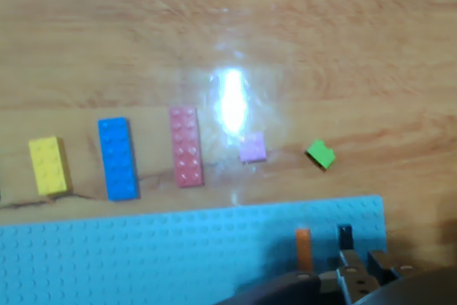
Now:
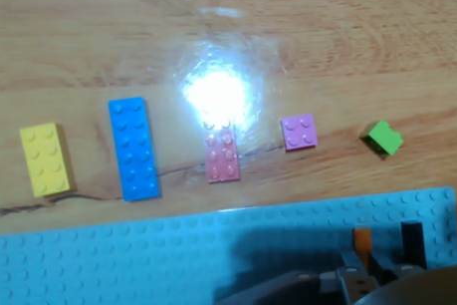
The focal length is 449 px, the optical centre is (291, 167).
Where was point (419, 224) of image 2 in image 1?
[350, 226]
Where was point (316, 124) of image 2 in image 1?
[265, 140]
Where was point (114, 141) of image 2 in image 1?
[102, 152]
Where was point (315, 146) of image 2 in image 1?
[265, 159]
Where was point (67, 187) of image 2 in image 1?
[64, 188]
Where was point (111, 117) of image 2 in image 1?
[99, 132]
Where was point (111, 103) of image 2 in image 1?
[100, 121]
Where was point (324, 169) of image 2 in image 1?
[273, 178]
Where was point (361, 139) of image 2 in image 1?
[305, 153]
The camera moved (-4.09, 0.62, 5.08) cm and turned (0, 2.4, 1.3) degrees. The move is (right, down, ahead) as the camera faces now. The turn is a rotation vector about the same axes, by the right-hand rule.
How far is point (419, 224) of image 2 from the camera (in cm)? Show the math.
Match in image 1: (350, 226)
Lens distortion: small
With the camera's turn undone = (350, 226) rotated by (0, -2.4, -1.3) degrees = (332, 225)
Disparity in x = 332 - 419 = -87 px
Pixels from centre = 332 - 291 = 41 px
Depth = (focal length × move right - pixels from centre × move ahead) / disparity = (449 × (-4.09) - 41 × 5.08) / (-87) = (-1836.41 - 208.28) / (-87) = -2044.69 / (-87) = 23.5 cm
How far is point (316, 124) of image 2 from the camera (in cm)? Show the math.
Match in image 1: (265, 140)
Lens distortion: small
With the camera's turn undone = (265, 140) rotated by (0, -2.4, -1.3) degrees = (245, 141)
Disparity in x = 245 - 316 = -71 px
Pixels from centre = 245 - 291 = -46 px
Depth = (focal length × move right - pixels from centre × move ahead) / disparity = (449 × (-4.09) - (-46) × 5.08) / (-71) = (-1836.41 - (-233.68)) / (-71) = -1602.73 / (-71) = 22.6 cm
